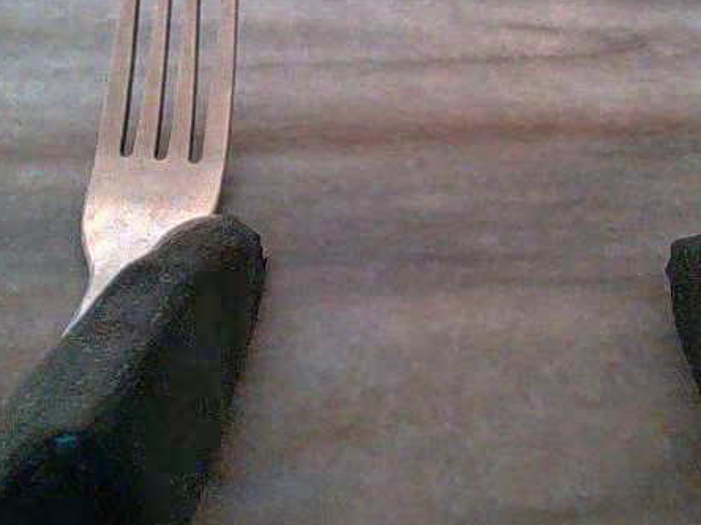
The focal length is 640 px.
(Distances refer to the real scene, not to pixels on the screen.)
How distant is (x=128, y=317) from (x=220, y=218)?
36 millimetres

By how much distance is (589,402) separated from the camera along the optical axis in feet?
0.297

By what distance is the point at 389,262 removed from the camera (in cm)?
10.4

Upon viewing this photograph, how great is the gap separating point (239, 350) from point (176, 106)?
2.11 inches

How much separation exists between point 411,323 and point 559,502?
0.032 metres

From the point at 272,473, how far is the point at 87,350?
31 millimetres

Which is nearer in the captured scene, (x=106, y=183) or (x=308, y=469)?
(x=308, y=469)

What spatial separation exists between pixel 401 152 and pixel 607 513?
0.220 ft

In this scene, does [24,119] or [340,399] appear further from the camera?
[24,119]

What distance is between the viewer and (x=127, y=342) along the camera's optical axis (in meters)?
0.067

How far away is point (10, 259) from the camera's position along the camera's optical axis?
0.104 meters

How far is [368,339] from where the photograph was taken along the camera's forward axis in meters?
0.097

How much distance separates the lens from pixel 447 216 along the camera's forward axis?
0.108m

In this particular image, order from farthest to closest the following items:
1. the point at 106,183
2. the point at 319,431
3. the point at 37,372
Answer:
the point at 106,183 → the point at 319,431 → the point at 37,372

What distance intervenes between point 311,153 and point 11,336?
5.5 cm

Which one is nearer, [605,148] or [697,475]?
[697,475]

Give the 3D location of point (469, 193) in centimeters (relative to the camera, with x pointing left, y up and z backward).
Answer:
(-2.1, 1.2, -11.1)

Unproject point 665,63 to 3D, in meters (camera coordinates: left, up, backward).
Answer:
(-0.067, 0.042, -0.128)

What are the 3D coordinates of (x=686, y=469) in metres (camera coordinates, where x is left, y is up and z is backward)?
(-0.045, -0.028, -0.085)

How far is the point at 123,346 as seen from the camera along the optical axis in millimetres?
67

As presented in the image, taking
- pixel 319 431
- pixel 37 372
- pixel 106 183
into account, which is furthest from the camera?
pixel 106 183

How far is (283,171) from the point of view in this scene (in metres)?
0.114

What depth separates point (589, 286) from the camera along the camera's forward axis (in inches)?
3.94
